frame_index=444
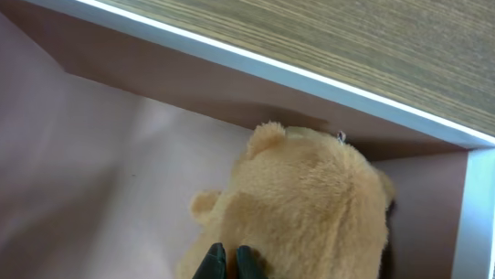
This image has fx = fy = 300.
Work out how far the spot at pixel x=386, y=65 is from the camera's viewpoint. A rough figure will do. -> 208 mm
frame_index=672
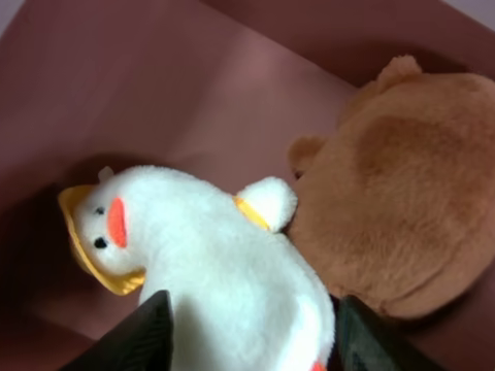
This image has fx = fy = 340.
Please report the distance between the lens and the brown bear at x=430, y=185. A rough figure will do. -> 109 mm
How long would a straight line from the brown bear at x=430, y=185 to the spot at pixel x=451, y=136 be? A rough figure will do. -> 19 mm
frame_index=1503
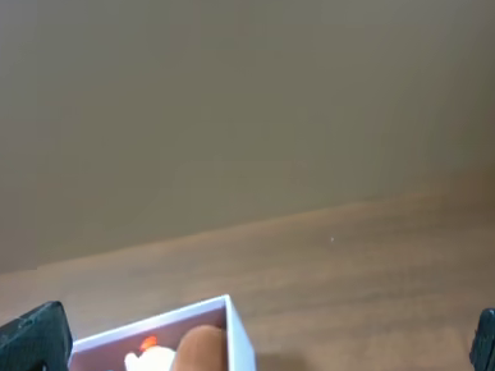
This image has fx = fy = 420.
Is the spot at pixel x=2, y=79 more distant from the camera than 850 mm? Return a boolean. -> false
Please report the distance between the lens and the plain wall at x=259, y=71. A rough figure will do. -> 605 mm
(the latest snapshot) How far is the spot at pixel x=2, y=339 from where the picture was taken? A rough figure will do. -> 76 mm
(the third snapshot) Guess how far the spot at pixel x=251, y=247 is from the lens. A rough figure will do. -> 675 mm
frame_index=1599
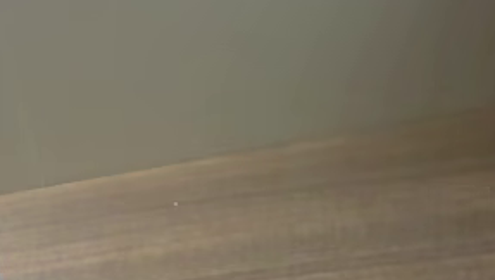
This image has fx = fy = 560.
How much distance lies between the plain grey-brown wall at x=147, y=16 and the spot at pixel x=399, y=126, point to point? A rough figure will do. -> 295 mm
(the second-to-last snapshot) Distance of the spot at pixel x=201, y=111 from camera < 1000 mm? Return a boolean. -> true
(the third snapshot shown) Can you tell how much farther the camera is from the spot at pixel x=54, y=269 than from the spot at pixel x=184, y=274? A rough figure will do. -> 163 mm
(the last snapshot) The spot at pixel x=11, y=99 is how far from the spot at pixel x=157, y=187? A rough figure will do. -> 187 mm
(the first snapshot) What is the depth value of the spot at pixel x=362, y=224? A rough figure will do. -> 105 mm
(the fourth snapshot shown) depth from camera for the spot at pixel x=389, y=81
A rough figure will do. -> 619 mm
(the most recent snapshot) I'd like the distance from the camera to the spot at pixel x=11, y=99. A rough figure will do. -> 585 mm
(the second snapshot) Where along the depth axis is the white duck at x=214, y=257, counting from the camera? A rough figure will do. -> 118 mm
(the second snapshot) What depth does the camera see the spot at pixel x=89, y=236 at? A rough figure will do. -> 147 mm
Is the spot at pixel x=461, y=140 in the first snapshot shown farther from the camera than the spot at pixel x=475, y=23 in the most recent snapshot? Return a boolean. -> false
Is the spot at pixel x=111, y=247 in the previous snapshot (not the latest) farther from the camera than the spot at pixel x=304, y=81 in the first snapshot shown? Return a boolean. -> true
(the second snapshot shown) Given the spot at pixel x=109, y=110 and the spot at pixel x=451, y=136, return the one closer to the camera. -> the spot at pixel x=451, y=136
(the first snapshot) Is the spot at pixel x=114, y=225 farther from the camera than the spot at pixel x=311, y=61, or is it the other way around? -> the spot at pixel x=311, y=61
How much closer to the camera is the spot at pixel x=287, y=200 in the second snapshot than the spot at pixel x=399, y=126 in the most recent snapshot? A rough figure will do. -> 498 mm
